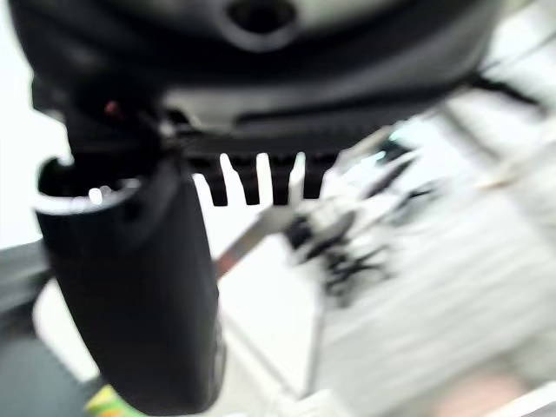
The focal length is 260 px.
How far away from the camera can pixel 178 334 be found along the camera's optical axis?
0.279 feet

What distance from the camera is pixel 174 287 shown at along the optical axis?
3.08 inches

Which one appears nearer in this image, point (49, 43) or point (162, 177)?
point (49, 43)

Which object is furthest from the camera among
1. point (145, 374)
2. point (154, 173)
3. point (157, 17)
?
point (145, 374)

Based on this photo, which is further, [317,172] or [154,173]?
[317,172]

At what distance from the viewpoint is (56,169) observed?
0.217 ft

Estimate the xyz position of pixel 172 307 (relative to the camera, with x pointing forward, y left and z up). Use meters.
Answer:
(0.080, 0.032, -0.028)

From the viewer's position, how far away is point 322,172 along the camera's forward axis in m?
0.108

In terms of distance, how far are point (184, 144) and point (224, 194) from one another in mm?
46

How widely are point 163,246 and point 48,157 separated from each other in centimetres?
3.5

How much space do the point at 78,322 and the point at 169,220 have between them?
0.135 ft

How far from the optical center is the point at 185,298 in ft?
0.270

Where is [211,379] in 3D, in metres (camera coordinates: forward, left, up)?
(0.105, 0.026, -0.065)

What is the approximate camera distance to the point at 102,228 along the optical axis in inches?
2.39

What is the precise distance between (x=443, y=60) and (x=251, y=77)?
3.5 centimetres

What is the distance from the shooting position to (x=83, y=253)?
63mm

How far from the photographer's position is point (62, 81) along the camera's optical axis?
0.155ft

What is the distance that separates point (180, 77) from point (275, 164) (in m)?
0.074

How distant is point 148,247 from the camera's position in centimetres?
6.8

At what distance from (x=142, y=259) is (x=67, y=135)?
0.109 ft

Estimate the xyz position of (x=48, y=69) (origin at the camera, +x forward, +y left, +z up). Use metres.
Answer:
(0.046, 0.041, 0.026)

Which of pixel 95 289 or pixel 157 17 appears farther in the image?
pixel 95 289

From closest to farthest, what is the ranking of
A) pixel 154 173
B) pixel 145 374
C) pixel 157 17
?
1. pixel 157 17
2. pixel 154 173
3. pixel 145 374
